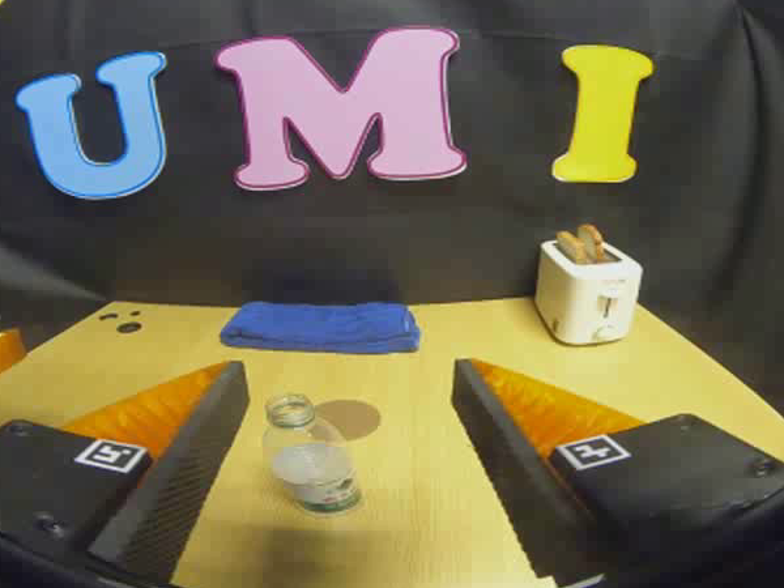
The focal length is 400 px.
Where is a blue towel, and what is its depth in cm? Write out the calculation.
Location: (326, 328)
Edge pixels: (225, 327), (417, 329)
Span in the image = √((417 - 225)² + (329 - 327)²) = 192 px
Real span ≈ 35.5 cm
Distance = focal length × real span / span in the image = 400 × 35.5 / 192 = 74.0 cm
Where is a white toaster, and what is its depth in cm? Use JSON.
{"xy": [587, 293], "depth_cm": 52.5}
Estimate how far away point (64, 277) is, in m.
0.711
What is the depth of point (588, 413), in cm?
9.0
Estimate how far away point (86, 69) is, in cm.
50.6
